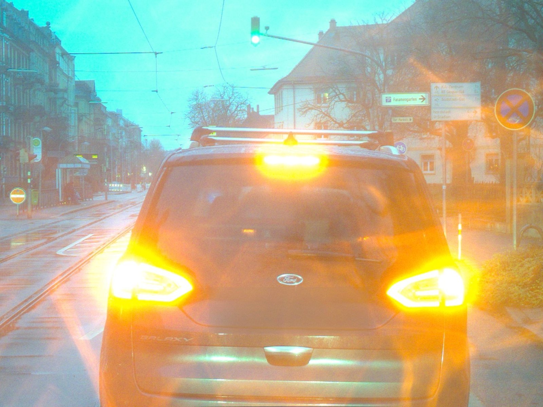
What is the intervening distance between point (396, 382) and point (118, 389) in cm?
123

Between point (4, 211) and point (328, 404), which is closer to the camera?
point (328, 404)

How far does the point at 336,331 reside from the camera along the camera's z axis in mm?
5122

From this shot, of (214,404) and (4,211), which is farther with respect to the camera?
(4,211)

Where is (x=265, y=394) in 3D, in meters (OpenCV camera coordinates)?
(-0.03, 0.83, 5.10)

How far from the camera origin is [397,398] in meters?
5.11

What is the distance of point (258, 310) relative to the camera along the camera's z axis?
5.19 meters

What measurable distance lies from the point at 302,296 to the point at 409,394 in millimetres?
660

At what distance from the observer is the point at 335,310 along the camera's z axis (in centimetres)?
519

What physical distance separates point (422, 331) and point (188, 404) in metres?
1.09

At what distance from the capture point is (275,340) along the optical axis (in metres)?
5.15

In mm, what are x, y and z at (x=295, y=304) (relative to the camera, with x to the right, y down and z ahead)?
(108, 448, 5181)

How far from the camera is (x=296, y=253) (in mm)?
5206

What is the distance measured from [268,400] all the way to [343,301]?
0.55m

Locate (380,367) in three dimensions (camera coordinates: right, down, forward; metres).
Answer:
(0.48, 0.72, 5.13)

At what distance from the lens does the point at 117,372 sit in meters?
5.30

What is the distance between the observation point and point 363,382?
5.06 metres

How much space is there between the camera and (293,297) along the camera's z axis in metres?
5.14

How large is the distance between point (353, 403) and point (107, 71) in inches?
1702

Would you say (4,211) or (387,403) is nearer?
(387,403)

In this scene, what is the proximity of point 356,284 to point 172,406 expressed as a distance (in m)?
0.97
